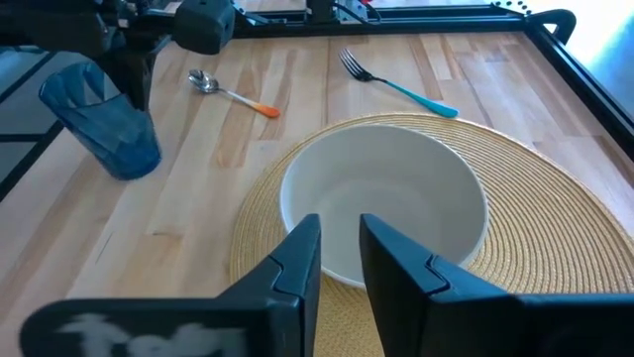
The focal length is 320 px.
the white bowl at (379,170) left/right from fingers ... right by 5.7 centimeters
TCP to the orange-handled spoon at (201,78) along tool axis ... 40.8 centimeters
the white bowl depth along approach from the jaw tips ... 22.7 centimeters
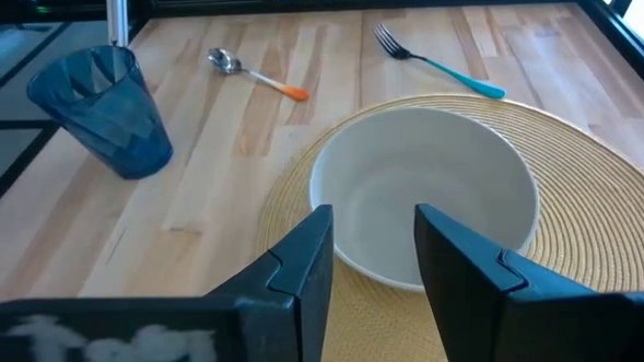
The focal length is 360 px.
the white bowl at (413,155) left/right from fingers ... right by 5.2 centimeters
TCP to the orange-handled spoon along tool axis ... 40.3 centimeters
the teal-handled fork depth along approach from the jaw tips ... 42.8 centimeters
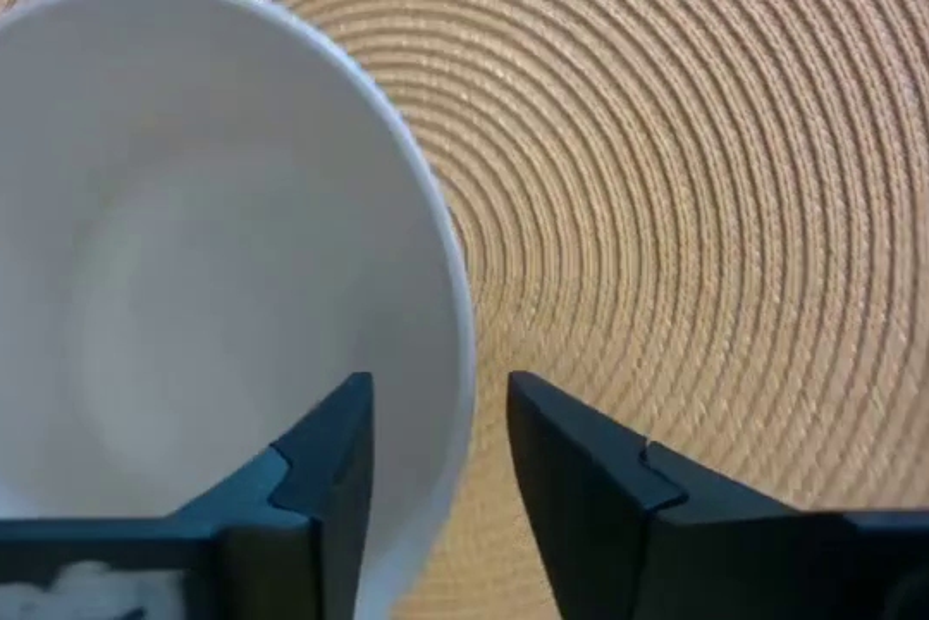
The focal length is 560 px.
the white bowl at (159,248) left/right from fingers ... left by 9.3 centimeters
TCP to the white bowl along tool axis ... 9.1 centimeters
